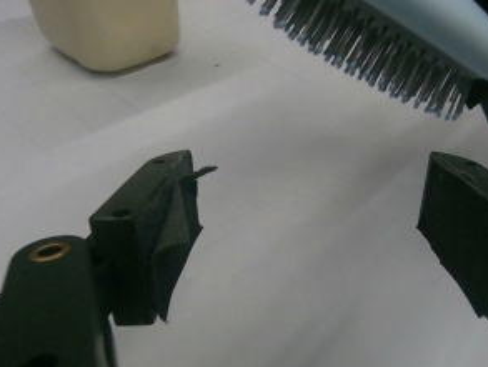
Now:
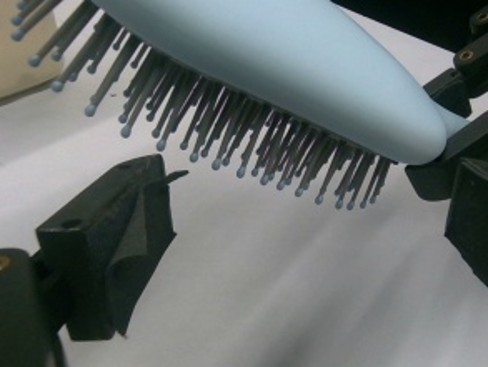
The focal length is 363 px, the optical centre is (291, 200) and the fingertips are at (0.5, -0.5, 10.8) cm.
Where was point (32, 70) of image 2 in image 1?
[160, 42]
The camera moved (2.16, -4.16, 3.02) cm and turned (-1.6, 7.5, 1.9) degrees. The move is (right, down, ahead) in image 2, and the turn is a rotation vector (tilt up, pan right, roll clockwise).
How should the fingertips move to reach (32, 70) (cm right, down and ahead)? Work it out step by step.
Same point in image 1: (160, 42)
Lens distortion: small
With the camera's turn undone = (160, 42) rotated by (1.6, -7.5, -1.9) degrees = (95, 25)
Disparity in x = 95 − 32 = 63 px
Pixels from centre = 95 − 291 = -196 px
Depth = (focal length × move right − pixels from centre × move ahead) ÷ disparity = (363 × 2.16 − (-196) × 3.02) ÷ 63 = (784.08 − (-591.92)) ÷ 63 = 1376 ÷ 63 = 21.8 cm
Right of the camera ≈ -15.8 cm
Down from the camera ≈ -7.9 cm
Offset = (right, down, depth) − fingertips = (-15.8, -7.9, 21.8) − (0.5, -0.5, 10.8) = (-16.3, -7.4, 11.0) cm
Is that point where the fingertips would close? no
